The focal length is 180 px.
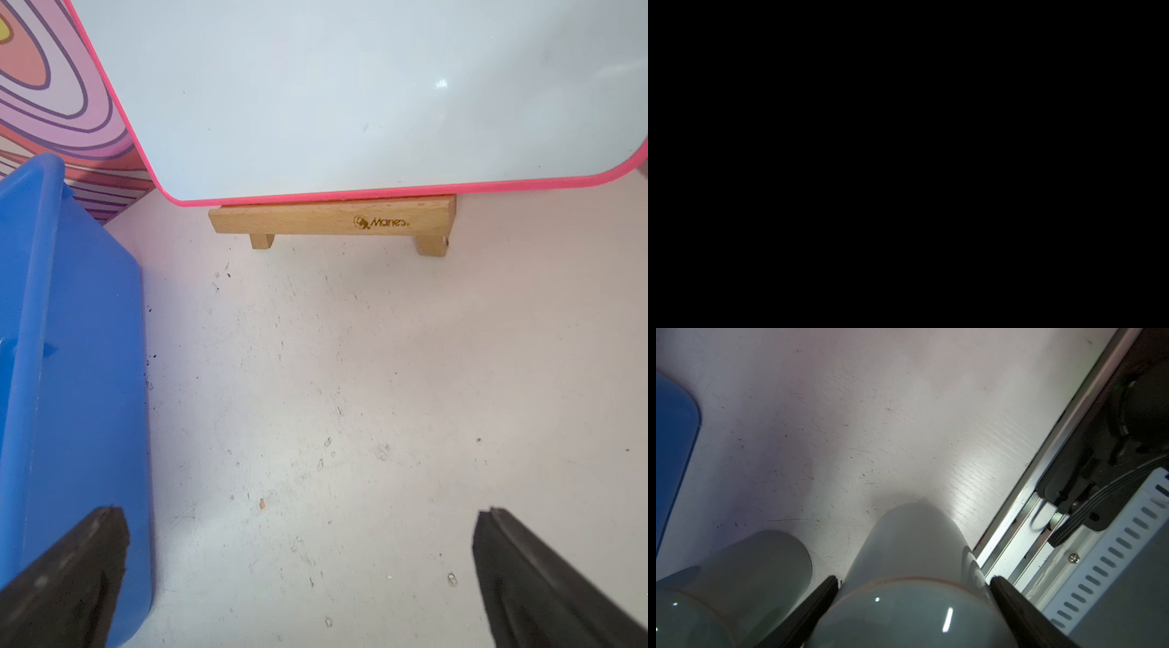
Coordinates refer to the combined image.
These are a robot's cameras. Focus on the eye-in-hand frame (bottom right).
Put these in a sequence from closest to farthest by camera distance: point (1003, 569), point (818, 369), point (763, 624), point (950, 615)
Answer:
point (950, 615) → point (763, 624) → point (818, 369) → point (1003, 569)

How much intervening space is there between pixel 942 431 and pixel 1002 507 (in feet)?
0.290

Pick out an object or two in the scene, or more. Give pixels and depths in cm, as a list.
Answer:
- metal rail (1016, 522): 17.3 cm

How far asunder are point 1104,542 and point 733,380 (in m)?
0.369

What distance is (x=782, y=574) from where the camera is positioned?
15.4 centimetres

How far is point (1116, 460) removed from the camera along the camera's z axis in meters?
0.148

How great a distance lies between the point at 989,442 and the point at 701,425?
0.265m

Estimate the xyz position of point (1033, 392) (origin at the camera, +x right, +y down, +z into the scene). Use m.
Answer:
(0.103, -0.075, 0.153)

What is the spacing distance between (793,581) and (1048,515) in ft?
0.804

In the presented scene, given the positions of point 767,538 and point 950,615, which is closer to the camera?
point 950,615

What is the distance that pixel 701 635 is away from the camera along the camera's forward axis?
10.0 cm

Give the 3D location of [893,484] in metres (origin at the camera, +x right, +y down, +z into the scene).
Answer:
(-0.019, -0.001, 0.171)

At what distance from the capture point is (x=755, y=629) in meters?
0.121

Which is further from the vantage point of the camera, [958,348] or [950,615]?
[958,348]

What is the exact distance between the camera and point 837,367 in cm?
15.5

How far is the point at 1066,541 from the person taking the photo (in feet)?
0.563

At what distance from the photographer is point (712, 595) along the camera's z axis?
110 millimetres

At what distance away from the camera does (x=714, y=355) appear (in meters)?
0.155
